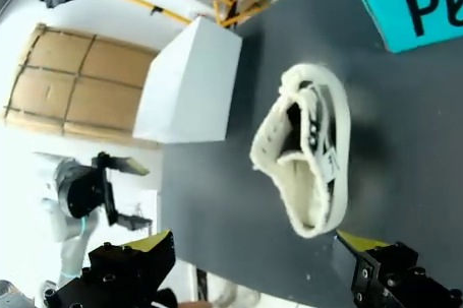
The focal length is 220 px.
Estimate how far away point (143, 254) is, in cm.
7.4
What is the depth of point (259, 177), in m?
0.413
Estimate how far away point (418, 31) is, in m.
0.184
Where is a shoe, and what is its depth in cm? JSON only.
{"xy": [296, 152], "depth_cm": 26.4}
